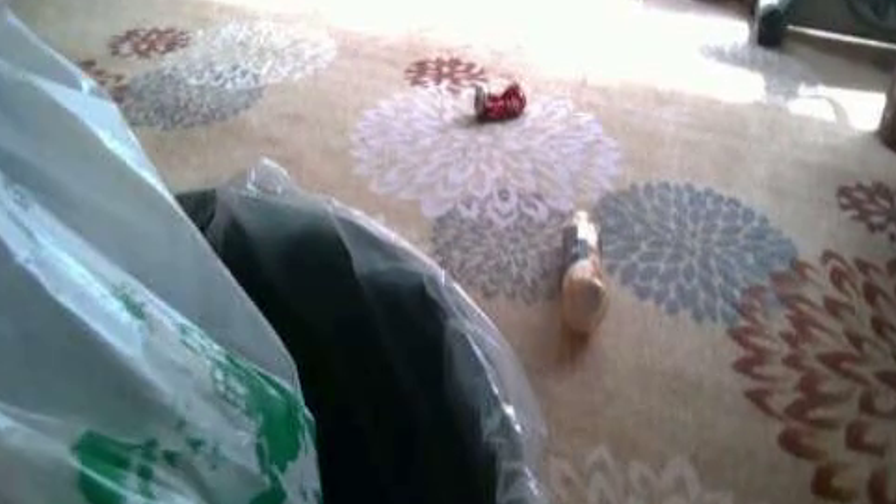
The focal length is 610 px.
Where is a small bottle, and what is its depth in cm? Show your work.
Pixel: (584, 287)
Opposite edges: (584, 212), (584, 333)
Size in the image = 333 − 212 = 121 px
Real size ≈ 17.9 cm
Depth = focal length × real size ÷ size in the image = 610 × 17.9 ÷ 121 = 90.2 cm
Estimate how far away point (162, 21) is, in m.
1.702
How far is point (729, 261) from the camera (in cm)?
100.3
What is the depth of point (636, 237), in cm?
103.9
